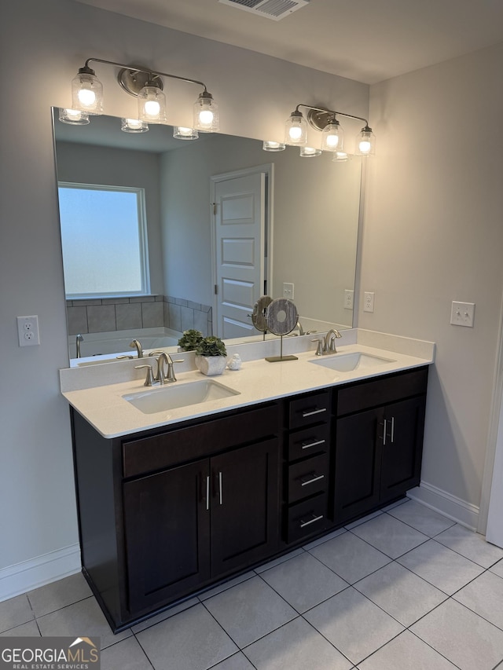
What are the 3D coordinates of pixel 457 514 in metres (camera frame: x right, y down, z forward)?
(1.14, 0.99, 2.59)

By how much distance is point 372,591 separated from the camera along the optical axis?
2.05m

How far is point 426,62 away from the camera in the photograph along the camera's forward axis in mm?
2443

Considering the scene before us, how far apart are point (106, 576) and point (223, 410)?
0.81 meters

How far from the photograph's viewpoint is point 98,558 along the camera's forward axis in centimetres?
194

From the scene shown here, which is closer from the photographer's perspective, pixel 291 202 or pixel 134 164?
pixel 134 164

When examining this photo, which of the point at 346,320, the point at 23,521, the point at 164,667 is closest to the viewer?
the point at 164,667

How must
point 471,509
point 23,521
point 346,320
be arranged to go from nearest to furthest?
point 23,521 < point 471,509 < point 346,320

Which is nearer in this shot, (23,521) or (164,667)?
(164,667)

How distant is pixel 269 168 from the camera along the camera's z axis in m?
2.53

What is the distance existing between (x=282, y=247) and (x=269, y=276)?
0.19 meters

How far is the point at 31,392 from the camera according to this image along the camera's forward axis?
1.97 meters

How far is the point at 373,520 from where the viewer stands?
8.50 ft

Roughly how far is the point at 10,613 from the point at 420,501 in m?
2.17

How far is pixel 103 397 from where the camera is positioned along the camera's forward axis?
197 centimetres

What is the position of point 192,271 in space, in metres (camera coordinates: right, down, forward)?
(-0.31, -0.33, 2.41)

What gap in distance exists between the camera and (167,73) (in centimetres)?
208

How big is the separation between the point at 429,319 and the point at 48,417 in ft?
6.64

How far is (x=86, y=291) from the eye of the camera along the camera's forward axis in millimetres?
2064

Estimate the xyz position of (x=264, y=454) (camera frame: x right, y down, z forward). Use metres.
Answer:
(0.06, 0.51, 2.02)

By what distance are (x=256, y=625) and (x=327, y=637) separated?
0.28m

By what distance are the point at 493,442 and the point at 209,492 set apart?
1.48 metres

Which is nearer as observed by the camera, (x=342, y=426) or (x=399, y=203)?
(x=342, y=426)
